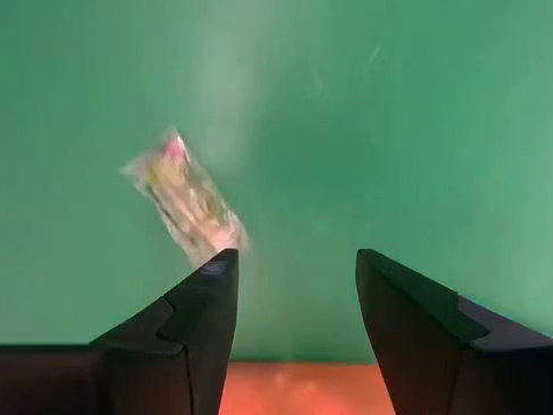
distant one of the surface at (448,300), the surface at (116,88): the surface at (116,88)
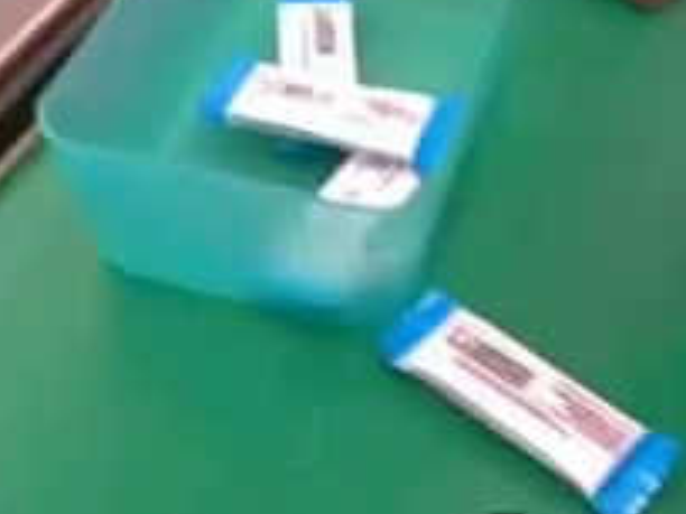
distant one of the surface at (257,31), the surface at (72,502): the surface at (257,31)
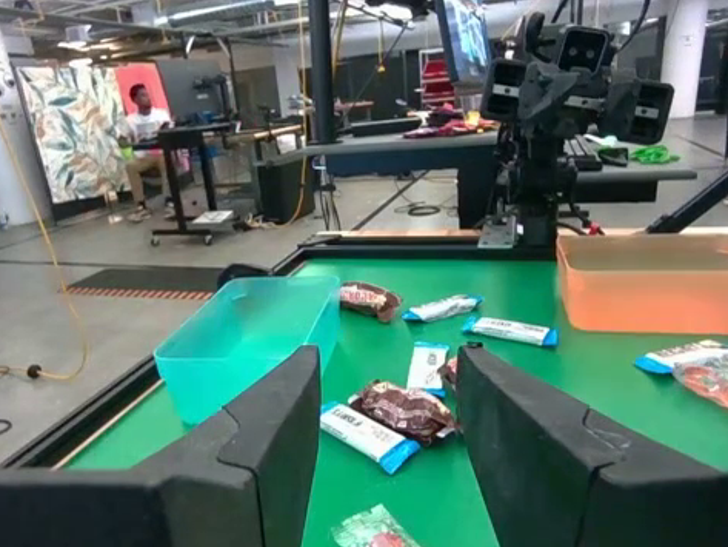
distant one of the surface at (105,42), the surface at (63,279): the surface at (105,42)
